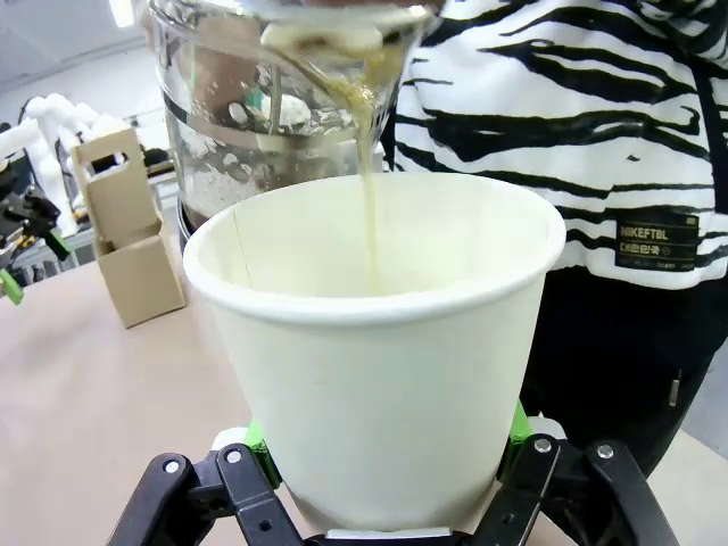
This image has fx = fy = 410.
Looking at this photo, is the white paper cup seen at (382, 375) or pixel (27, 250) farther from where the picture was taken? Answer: Pixel (27, 250).
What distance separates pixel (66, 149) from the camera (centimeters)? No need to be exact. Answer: Approximately 212 cm.
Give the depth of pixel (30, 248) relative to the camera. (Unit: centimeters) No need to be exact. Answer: Approximately 164 cm.
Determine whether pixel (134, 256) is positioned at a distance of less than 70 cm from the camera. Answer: Yep.
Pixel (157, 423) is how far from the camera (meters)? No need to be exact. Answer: Approximately 0.28 m.
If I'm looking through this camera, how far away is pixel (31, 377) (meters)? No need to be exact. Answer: Approximately 0.35 m.
